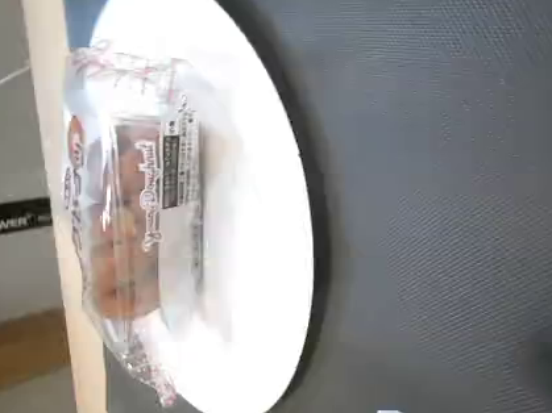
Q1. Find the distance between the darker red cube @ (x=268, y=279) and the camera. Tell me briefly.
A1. I don't see the darker red cube anywhere in the frame.

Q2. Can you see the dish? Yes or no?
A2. Yes

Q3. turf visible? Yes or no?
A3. No

